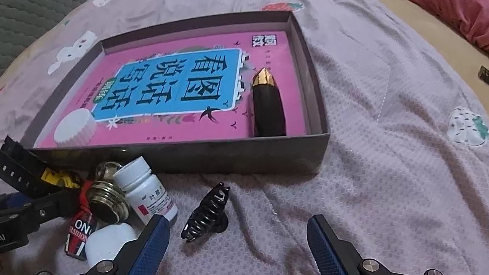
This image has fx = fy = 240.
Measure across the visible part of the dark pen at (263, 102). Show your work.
True size ≈ 2.1 cm
Endpoints: (253, 103), (281, 101)
Size in pixels = √((281 − 253)² + (103 − 101)²) = 28 px
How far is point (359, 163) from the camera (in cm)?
15.3
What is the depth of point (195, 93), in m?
0.22
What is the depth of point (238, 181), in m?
0.17
